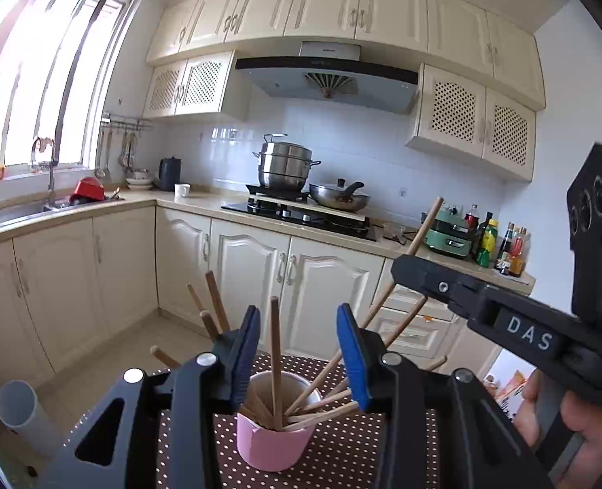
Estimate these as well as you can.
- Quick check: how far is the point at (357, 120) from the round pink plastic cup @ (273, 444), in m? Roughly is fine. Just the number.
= 1.5
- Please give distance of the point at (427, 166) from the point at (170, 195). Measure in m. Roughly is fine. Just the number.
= 1.5
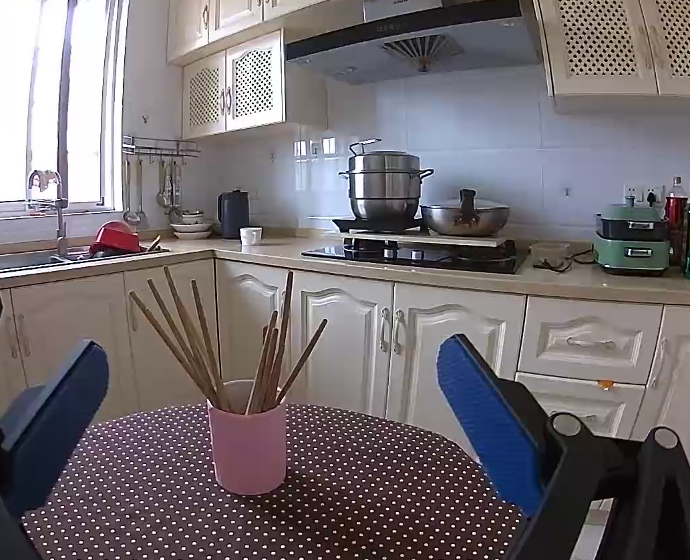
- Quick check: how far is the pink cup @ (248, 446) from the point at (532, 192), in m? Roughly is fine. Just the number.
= 1.4
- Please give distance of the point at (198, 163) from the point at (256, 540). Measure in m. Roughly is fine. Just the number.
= 2.0
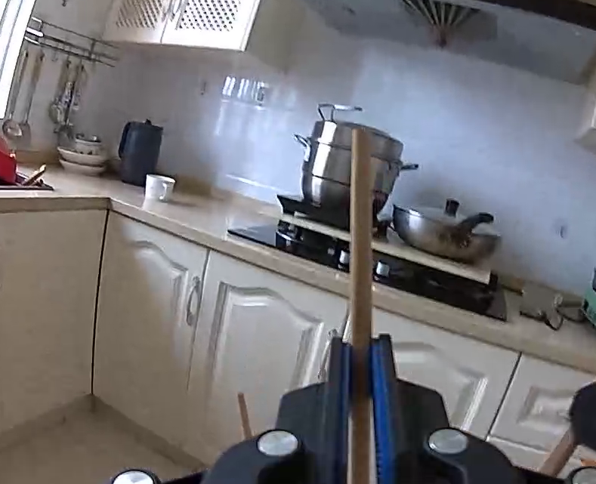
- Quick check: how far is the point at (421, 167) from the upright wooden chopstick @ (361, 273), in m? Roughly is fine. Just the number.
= 1.4
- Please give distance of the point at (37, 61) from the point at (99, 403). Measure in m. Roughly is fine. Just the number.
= 1.2
